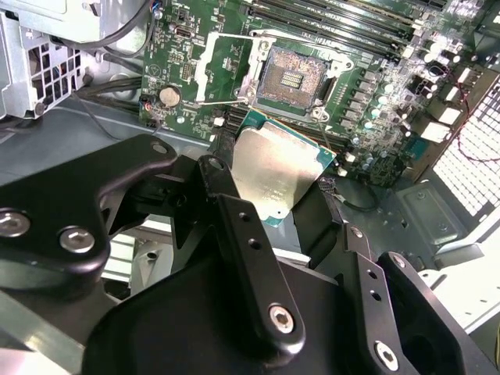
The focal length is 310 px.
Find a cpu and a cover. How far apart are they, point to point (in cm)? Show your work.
Cpu: pixel (275, 167), depth ≈ 14.3 cm
Cover: pixel (223, 70), depth ≈ 30.2 cm
Difference across the image ≈ 11.1 cm
Depth difference = 30.2 − 14.3 = 15.9 cm
Straight-line distance = √(difference across the image² + depth difference²) = √(11.1² + 15.9²) = 19.4 cm
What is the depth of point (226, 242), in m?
0.080
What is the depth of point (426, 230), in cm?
27.2
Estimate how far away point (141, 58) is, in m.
0.310
